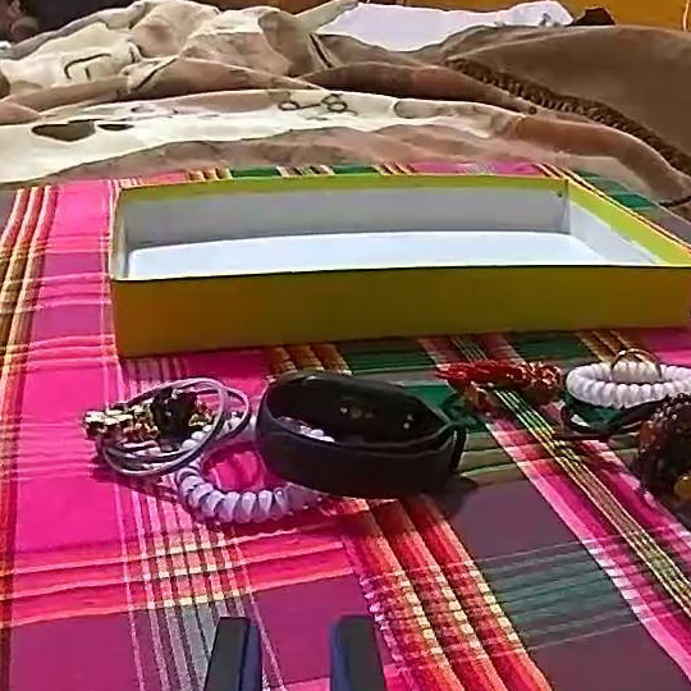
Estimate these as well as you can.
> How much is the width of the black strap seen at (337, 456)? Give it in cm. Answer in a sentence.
To fit around the black strap seen at (337, 456), the fingers should spread 6.3 cm.
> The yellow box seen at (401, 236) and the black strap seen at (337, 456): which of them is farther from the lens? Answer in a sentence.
Comparing the yellow box seen at (401, 236) with the black strap seen at (337, 456), the object at greater depth is the yellow box.
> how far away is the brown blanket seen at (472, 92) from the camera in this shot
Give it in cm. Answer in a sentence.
The brown blanket seen at (472, 92) sits 111.1 cm from the camera.
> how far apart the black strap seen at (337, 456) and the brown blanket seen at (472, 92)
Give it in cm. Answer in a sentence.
The direct distance between the black strap seen at (337, 456) and the brown blanket seen at (472, 92) works out to 105.9 cm.
